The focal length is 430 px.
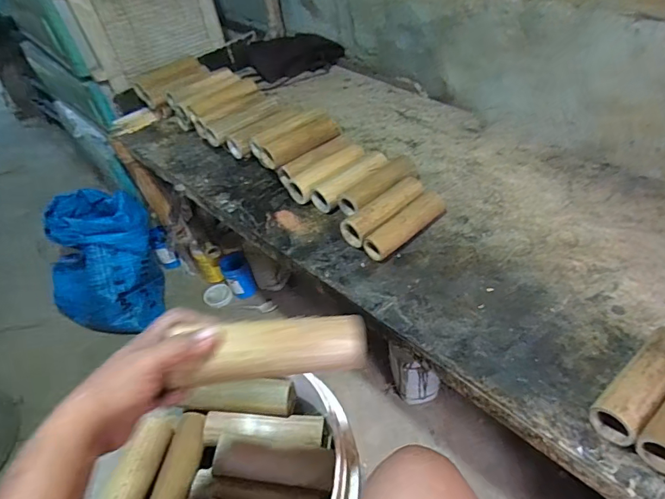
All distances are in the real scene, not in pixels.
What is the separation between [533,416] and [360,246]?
0.392m

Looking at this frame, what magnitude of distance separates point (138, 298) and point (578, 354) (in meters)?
1.279

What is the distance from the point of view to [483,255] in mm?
745

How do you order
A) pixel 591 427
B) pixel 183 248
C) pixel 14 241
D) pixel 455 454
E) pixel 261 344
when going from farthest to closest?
pixel 14 241 → pixel 183 248 → pixel 455 454 → pixel 591 427 → pixel 261 344

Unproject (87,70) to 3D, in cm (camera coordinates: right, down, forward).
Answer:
(-64.1, -47.3, 121.5)

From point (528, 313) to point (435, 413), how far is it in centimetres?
53.7

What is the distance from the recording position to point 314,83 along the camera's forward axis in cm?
133.3

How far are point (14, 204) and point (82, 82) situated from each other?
3.648 ft

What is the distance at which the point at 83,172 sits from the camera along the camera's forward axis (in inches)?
84.90

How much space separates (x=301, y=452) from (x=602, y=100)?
90.7cm

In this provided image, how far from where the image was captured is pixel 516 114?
41.07 inches

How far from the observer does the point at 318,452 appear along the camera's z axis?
0.644 metres

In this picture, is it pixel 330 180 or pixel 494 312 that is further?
pixel 330 180

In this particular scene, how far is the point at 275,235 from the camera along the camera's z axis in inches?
33.38

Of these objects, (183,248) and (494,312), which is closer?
(494,312)

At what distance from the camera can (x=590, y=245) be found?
736 mm

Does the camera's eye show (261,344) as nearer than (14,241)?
Yes

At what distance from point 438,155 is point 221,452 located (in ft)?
2.408

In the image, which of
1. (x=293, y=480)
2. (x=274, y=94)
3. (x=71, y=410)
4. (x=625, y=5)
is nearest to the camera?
(x=71, y=410)

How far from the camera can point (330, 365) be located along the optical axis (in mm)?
459

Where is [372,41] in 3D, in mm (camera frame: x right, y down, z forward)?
(120, -614, 1272)

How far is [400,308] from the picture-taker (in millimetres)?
682

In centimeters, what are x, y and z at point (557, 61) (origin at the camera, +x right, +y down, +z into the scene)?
(49.5, -41.4, 91.3)
